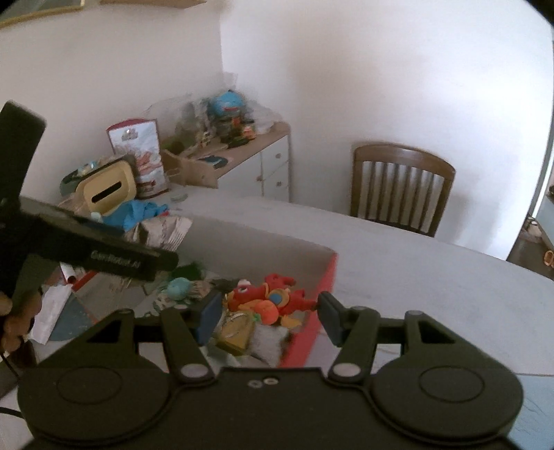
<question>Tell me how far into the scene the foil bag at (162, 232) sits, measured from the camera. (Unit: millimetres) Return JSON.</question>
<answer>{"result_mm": 233}</answer>
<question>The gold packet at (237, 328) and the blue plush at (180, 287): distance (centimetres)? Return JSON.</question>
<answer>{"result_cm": 10.7}</answer>
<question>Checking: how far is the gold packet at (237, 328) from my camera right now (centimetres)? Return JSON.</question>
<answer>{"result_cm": 27.6}</answer>
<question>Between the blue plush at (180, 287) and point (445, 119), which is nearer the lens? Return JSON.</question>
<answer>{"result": "blue plush at (180, 287)"}</answer>
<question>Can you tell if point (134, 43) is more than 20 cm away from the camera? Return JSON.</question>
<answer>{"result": true}</answer>
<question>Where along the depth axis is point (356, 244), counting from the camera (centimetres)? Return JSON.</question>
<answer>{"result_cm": 47.6}</answer>
